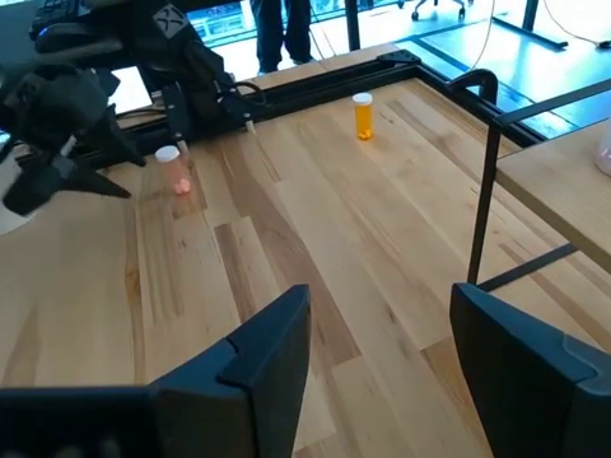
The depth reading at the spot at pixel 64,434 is 1.5 in.
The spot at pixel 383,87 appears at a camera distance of 27.5 in.
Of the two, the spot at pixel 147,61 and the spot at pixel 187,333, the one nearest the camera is the spot at pixel 187,333.
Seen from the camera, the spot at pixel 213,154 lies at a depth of 24.3 in.
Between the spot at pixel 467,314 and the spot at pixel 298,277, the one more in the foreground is the spot at pixel 467,314.
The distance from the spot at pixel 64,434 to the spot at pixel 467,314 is 3.0 in.
